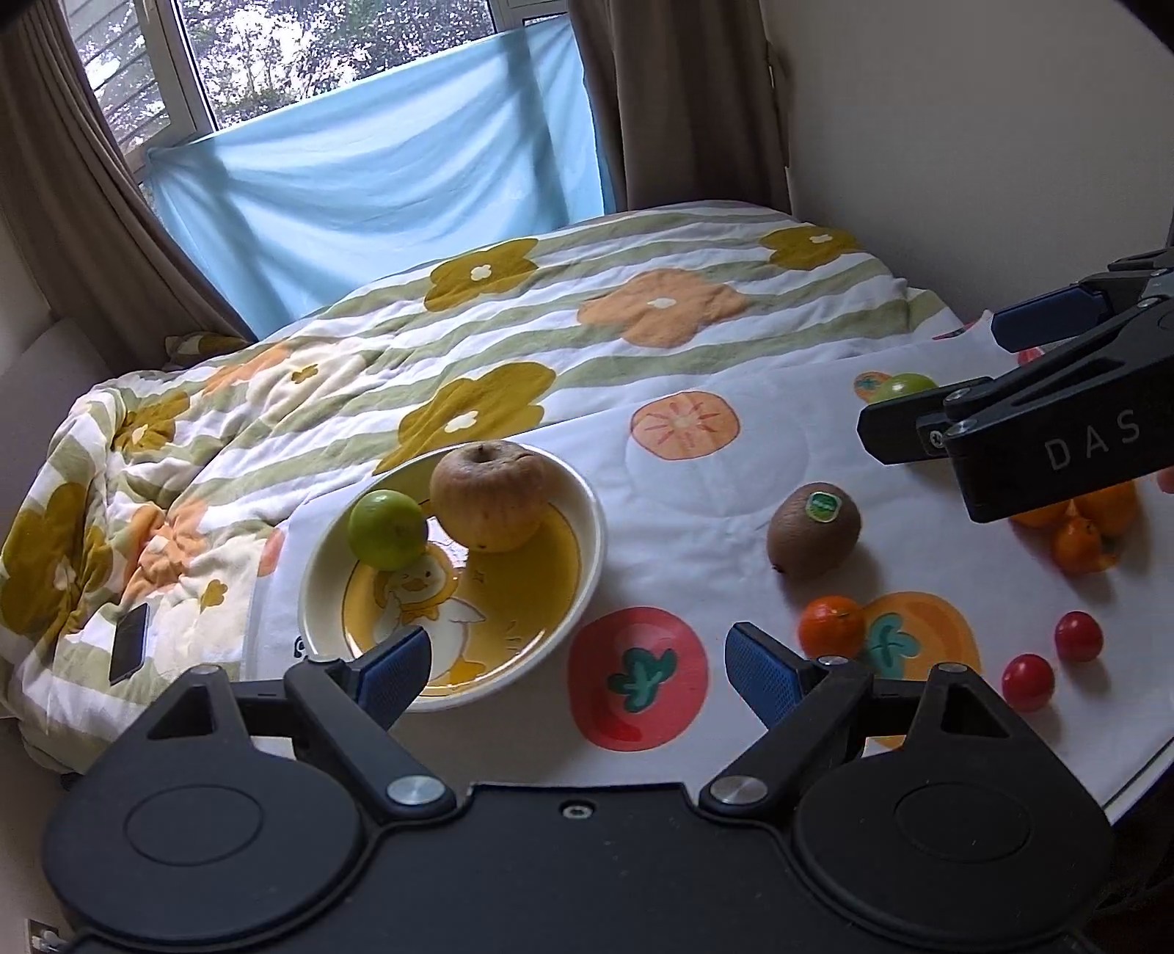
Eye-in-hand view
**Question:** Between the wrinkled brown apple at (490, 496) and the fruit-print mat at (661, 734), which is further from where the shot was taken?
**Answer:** the wrinkled brown apple

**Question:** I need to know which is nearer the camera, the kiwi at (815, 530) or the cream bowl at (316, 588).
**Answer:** the kiwi

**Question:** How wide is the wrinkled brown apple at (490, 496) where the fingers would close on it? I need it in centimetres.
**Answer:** 7.1 centimetres

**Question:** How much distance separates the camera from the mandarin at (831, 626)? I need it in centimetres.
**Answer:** 24.5 centimetres

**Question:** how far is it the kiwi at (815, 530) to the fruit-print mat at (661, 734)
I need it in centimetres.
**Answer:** 13.6 centimetres

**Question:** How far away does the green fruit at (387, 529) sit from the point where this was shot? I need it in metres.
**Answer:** 0.328 metres

